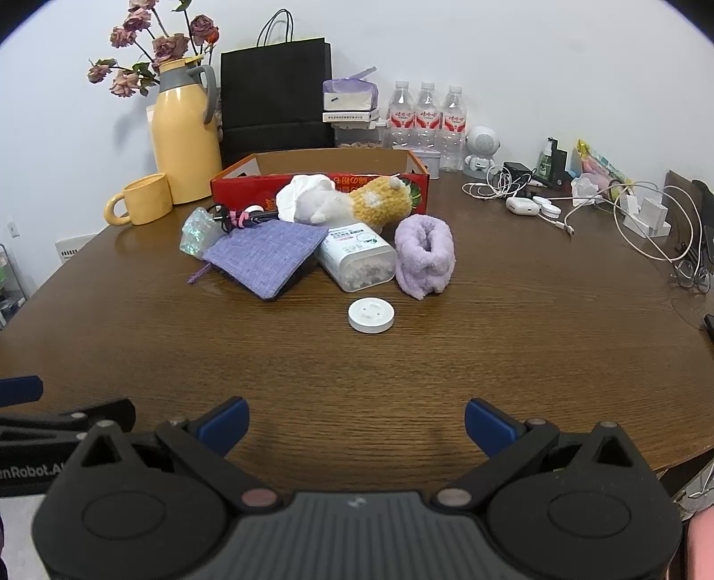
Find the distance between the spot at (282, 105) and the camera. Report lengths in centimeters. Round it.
approximately 60 cm

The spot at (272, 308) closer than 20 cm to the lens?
no

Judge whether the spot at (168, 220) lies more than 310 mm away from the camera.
yes

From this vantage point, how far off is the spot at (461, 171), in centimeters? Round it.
approximately 75 cm

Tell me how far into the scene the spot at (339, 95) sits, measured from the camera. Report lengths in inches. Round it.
approximately 22 in

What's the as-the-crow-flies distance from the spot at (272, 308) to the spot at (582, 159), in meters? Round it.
approximately 0.86 m

